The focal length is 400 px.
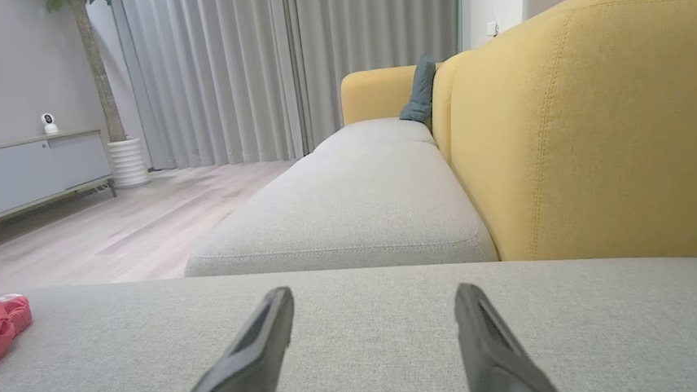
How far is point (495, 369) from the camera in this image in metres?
0.076

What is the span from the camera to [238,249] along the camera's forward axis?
2.291 feet

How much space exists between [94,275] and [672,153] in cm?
182.6

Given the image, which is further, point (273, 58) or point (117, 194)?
point (273, 58)

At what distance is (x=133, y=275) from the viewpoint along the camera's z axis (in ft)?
5.057

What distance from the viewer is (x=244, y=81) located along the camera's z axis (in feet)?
12.823

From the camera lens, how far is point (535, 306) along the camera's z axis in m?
0.341

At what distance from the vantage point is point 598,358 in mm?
264

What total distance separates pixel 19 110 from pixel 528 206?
3.359 metres

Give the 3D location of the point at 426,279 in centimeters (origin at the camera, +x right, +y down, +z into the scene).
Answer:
(8.4, 9.0, 42.1)

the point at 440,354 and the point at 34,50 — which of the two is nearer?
the point at 440,354

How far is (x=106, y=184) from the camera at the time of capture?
335.2 cm

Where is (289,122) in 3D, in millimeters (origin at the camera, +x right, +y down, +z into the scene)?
(-541, -662, 3910)

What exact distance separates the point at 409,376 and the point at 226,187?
9.560ft

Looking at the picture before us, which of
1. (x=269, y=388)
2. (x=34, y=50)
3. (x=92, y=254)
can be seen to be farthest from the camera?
(x=34, y=50)

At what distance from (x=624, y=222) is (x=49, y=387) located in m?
0.669

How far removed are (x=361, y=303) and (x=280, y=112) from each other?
370.3cm

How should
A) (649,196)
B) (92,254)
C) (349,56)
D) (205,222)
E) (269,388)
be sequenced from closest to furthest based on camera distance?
(269,388), (649,196), (92,254), (205,222), (349,56)

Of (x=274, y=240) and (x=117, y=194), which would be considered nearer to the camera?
(x=274, y=240)

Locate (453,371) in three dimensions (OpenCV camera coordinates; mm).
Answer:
(75, 124, 266)

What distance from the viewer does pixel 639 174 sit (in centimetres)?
51.2

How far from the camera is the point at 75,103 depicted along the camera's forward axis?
329.6cm

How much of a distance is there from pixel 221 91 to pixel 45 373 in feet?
12.784
